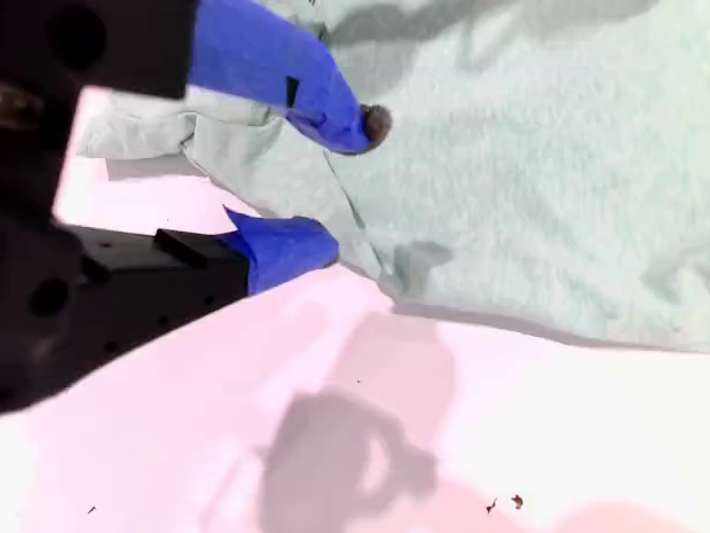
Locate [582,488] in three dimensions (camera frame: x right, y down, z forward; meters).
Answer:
(0.047, 0.046, 0.091)

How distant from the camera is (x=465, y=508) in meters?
0.104

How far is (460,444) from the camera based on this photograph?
10.7 centimetres

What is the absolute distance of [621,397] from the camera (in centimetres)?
8.9

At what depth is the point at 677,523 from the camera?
0.081m

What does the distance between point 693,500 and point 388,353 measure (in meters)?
0.070

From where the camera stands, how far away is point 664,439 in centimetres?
8.4

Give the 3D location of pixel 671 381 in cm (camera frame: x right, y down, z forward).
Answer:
(6.0, 2.2, 8.5)

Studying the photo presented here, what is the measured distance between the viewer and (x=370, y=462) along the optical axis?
12.2 centimetres

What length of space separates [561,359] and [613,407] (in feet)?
0.043

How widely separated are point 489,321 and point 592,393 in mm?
26

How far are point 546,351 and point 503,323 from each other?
11 millimetres

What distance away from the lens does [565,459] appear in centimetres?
9.3

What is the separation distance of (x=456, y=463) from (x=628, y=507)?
1.40 inches

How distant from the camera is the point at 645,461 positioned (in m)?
0.085

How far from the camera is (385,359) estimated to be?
0.123m

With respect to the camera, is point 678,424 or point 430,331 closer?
point 678,424

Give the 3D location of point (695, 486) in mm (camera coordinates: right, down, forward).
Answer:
(62, 40, 80)

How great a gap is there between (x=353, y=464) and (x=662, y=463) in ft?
0.241
